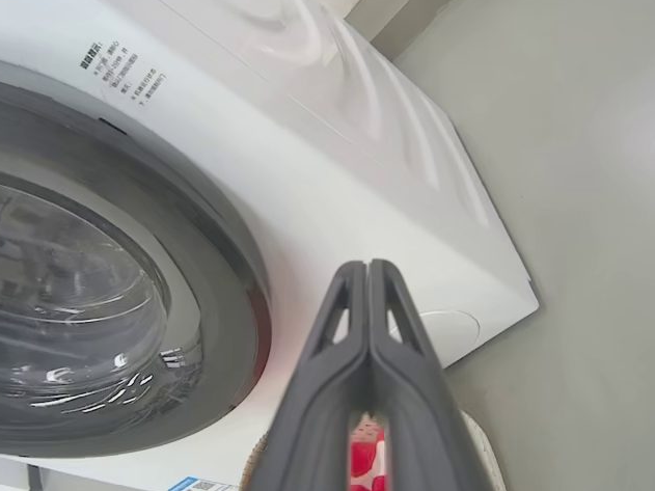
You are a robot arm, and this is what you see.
Operator: The spot at pixel [247, 219] — depth?
Robot: Roughly 42.8 centimetres.
Operator: camera to the spot at pixel [315, 66] distance pls
Robot: Roughly 50.5 centimetres.
Operator: Is the spot at pixel [556, 229] or is the spot at pixel [267, 43] the farther one from the camera?
Robot: The spot at pixel [556, 229].
Operator: Give the depth of the spot at pixel [557, 245] relative to the camera.
Robot: Roughly 58.2 centimetres.
Operator: Report the depth value at the spot at pixel [82, 238].
Robot: Roughly 46.8 centimetres.
